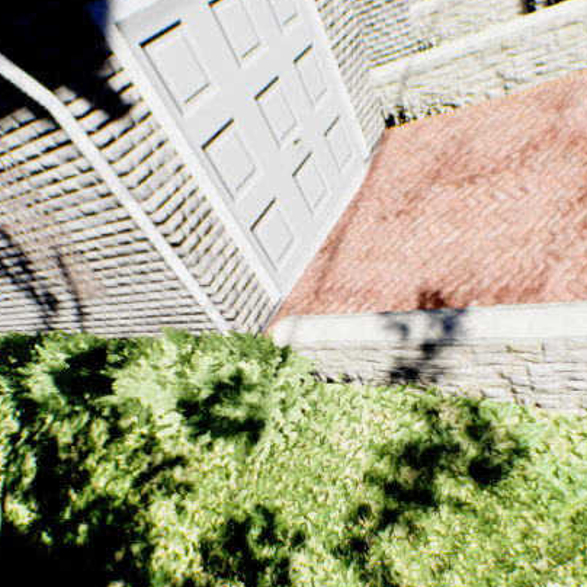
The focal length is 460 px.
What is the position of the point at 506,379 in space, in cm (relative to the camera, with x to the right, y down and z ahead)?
(178, 73, 367)

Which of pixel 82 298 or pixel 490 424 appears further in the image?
pixel 82 298

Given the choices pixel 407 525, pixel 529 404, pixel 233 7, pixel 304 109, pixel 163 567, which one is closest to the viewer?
pixel 407 525

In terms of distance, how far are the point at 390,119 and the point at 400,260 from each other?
3391mm

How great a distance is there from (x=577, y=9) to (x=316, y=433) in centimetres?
616

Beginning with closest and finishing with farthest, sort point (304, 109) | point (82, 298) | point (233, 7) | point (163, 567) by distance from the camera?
point (163, 567), point (233, 7), point (82, 298), point (304, 109)

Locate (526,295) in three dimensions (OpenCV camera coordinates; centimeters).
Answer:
(228, 3, 436)

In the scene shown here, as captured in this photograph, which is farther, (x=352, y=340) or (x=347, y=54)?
(x=347, y=54)

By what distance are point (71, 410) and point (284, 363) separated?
3241mm

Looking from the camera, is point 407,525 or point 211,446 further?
point 211,446

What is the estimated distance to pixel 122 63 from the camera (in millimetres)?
4111

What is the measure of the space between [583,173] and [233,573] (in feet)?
18.1

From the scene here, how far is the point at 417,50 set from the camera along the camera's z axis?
9.59 m

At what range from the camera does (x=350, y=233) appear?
6493mm

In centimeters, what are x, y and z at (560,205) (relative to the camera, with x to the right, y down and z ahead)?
(291, -94, 495)

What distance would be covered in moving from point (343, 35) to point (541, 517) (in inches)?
266

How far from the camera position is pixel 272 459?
4391mm

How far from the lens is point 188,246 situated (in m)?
4.45

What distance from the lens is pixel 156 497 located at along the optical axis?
4.91 metres

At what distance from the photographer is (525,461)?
351 cm

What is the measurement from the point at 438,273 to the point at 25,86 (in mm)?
4007

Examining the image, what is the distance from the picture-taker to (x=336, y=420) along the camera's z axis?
4321mm

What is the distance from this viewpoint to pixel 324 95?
264 inches
